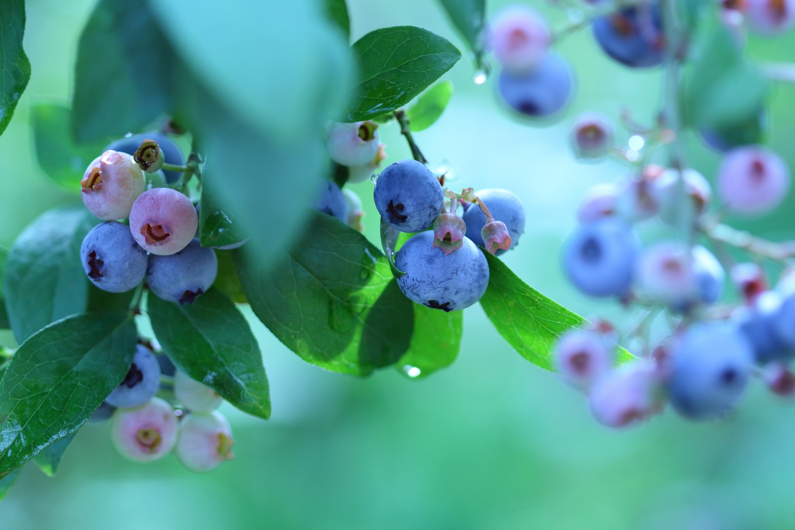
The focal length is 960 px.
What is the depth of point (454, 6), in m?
0.149
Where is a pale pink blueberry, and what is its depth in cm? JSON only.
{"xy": [112, 185], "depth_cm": 16.5}
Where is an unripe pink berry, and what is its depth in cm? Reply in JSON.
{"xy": [626, 395], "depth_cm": 13.7}
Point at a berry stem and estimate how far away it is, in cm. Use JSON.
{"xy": [408, 136], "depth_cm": 18.2}
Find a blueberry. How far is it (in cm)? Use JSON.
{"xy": [709, 371], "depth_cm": 13.1}
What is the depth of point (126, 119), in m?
0.116
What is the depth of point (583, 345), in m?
0.144
